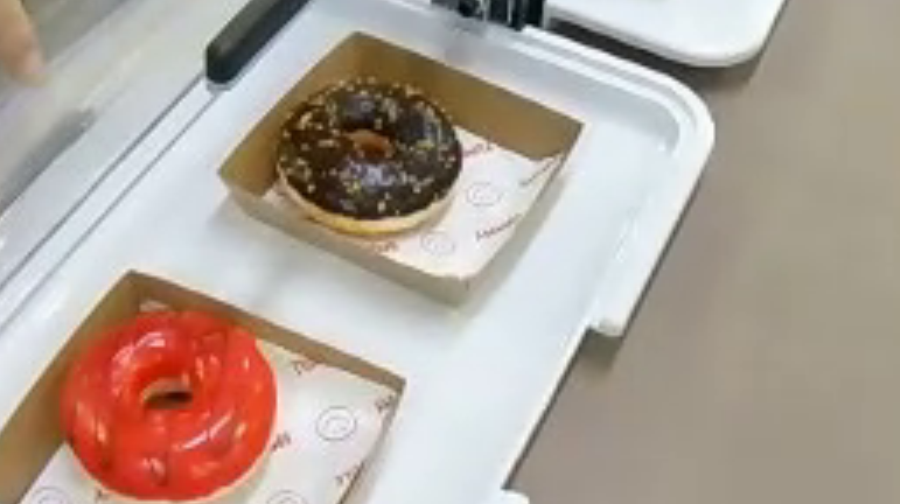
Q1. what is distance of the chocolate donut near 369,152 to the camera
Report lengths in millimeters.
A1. 620

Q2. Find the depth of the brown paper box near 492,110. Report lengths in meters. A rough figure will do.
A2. 0.67

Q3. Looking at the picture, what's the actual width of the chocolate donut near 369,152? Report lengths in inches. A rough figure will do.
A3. 4

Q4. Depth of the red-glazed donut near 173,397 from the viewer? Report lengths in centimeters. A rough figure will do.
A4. 51

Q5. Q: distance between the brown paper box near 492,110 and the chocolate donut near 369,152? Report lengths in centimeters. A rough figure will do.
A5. 8

